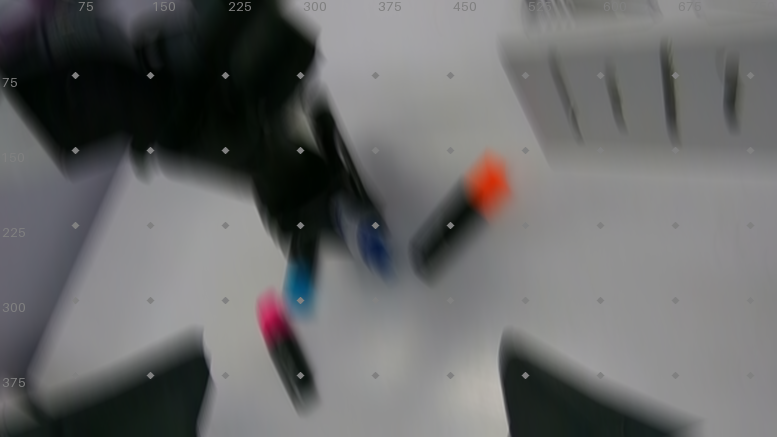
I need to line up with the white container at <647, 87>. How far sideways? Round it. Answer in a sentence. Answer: Taken left-right from the claw, the white container at <647, 87> is located 17 centimetres to the right.
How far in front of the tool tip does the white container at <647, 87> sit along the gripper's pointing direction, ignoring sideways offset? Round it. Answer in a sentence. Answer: For the fingertips to be even with the white container at <647, 87>, the arm must advance 20 centimetres.
